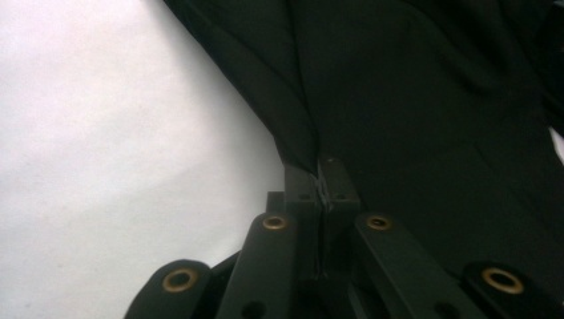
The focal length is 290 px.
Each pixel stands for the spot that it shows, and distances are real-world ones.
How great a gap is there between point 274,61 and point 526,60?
0.18 metres

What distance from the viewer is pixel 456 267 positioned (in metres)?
0.16

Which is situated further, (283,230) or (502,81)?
(502,81)

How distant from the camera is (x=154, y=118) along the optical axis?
121mm

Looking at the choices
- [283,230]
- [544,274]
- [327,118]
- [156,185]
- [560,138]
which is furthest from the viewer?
[560,138]

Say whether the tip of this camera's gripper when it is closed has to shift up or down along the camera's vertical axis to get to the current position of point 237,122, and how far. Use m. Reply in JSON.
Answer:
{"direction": "up", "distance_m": 0.024}

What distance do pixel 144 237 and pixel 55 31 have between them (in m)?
0.10

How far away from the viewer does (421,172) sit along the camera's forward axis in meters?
0.16

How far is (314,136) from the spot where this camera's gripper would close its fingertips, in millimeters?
20

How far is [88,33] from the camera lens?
124 millimetres

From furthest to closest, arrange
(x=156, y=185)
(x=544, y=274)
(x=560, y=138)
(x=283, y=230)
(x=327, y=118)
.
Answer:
(x=560, y=138) > (x=544, y=274) > (x=327, y=118) > (x=156, y=185) > (x=283, y=230)

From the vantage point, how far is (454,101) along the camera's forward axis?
0.18 metres

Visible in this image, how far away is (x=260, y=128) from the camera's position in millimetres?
120

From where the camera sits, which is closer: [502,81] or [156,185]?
[156,185]

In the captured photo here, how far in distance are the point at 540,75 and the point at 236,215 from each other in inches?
8.96

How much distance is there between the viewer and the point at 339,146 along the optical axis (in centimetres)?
14.1

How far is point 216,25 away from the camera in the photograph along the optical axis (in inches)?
4.75

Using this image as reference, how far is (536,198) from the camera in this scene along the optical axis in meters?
0.18

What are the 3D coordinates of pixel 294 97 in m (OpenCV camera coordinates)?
(0.005, -0.027, 0.125)

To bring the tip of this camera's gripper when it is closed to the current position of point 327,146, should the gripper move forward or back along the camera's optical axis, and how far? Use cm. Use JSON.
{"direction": "forward", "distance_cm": 2.4}

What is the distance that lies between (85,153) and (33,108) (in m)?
0.03

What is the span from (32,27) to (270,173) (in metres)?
0.12

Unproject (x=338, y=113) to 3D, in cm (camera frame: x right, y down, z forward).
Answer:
(2.8, -2.3, 14.5)

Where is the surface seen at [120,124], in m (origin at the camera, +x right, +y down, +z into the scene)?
(-0.065, -0.014, 0.116)

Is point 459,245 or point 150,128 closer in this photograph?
point 150,128

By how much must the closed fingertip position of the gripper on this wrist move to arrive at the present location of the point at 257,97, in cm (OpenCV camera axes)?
(-2.0, -3.2, 0.3)

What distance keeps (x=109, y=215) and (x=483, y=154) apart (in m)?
0.20
